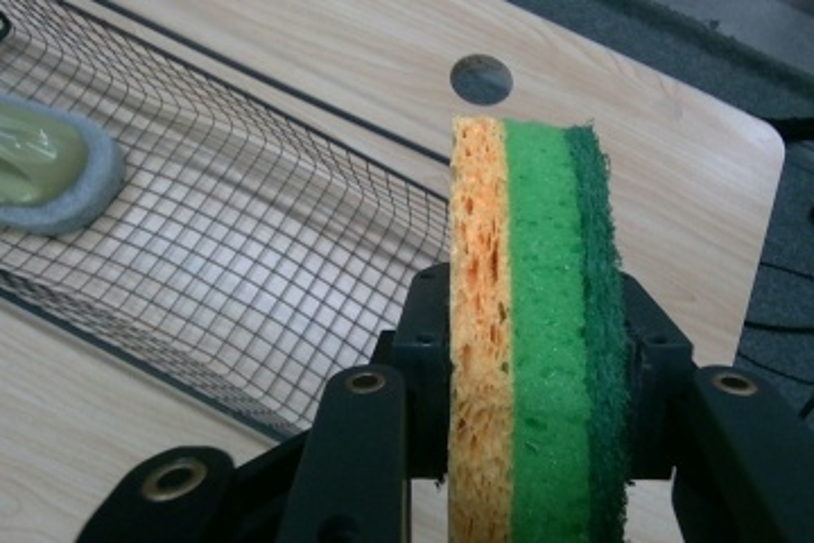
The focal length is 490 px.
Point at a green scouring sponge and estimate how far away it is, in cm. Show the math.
Pixel: (539, 462)
Edge pixels: (451, 330), (622, 330)
Apparent size = 622 - 451 = 171 px
Real size ~ 2.6 cm
Depth = focal length * real size / apparent size = 490 * 2.6 / 171 = 7.5 cm
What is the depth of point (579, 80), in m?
0.394
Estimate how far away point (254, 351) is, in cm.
29.7
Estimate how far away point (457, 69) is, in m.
0.392
